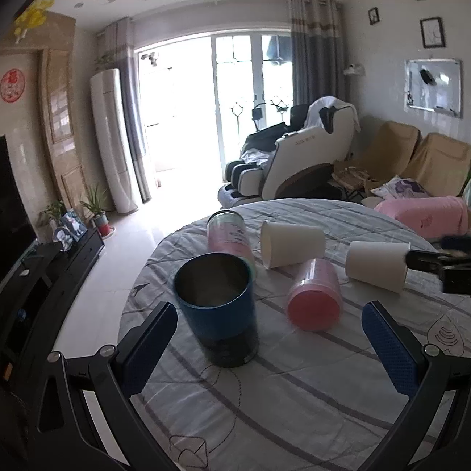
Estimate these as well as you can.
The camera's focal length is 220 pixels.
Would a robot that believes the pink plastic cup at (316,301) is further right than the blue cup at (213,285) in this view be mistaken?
No.
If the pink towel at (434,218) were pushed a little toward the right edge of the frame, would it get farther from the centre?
Yes.
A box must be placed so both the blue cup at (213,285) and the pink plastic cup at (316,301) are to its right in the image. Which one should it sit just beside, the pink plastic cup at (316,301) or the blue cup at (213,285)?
The blue cup.
